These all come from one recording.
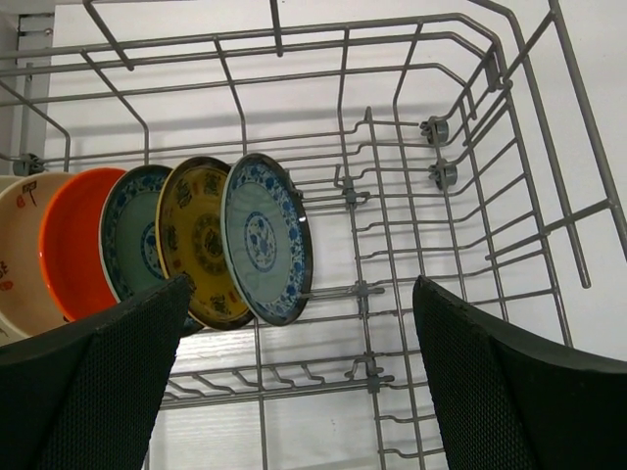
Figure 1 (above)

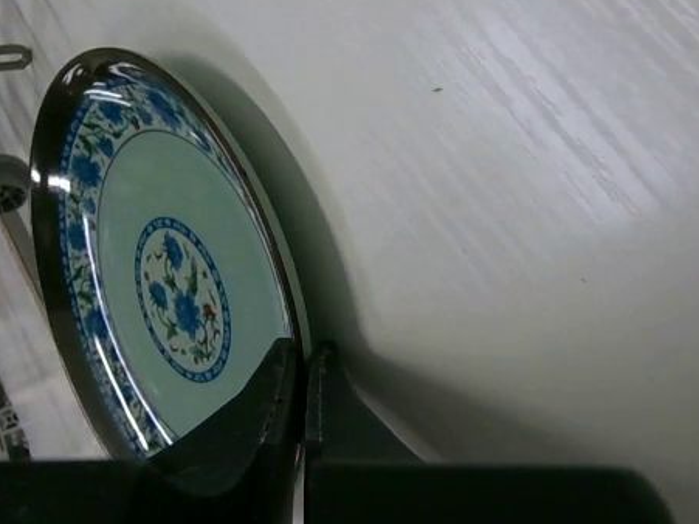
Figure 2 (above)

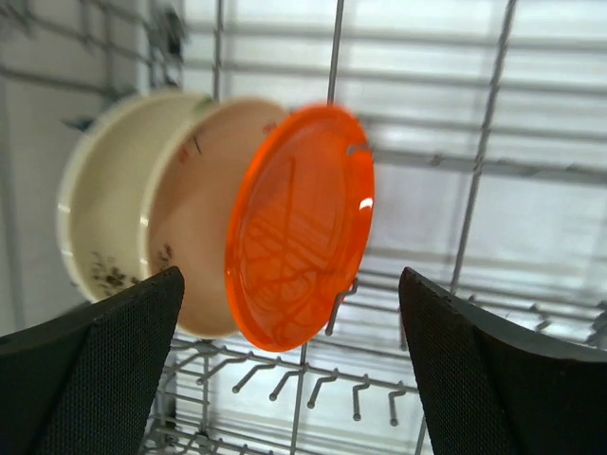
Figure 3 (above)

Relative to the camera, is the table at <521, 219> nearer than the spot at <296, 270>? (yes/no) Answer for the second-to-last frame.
yes
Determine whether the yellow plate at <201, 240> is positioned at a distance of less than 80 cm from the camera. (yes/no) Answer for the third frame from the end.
yes
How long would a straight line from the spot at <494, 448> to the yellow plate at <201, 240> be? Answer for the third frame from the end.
I'd say 28.1 cm.
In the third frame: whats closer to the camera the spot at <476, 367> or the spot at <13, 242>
Closer: the spot at <476, 367>
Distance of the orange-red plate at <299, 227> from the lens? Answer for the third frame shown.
23.3 cm from the camera.
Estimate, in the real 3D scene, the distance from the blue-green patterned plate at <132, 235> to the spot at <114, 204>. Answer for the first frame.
The distance is about 3.2 cm.
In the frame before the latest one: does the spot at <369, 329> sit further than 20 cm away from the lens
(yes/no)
no
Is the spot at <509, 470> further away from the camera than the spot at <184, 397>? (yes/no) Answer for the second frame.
no
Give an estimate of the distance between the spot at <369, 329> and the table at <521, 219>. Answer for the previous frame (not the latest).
Just about 5.0 cm.
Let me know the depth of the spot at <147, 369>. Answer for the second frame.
The camera is 22.5 cm from the spot at <147, 369>.
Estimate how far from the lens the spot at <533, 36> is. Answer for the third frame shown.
Somewhere near 25.9 cm.
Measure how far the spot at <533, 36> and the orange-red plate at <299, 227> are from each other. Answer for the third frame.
Somewhere around 21.4 cm.
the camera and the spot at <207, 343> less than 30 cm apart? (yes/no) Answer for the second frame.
yes
